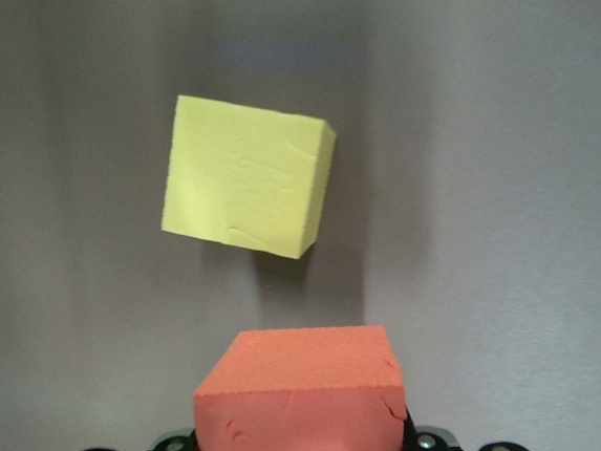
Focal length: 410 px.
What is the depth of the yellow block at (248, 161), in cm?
17.4
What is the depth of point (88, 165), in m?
0.257
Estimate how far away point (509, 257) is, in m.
0.213
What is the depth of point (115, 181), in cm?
25.5
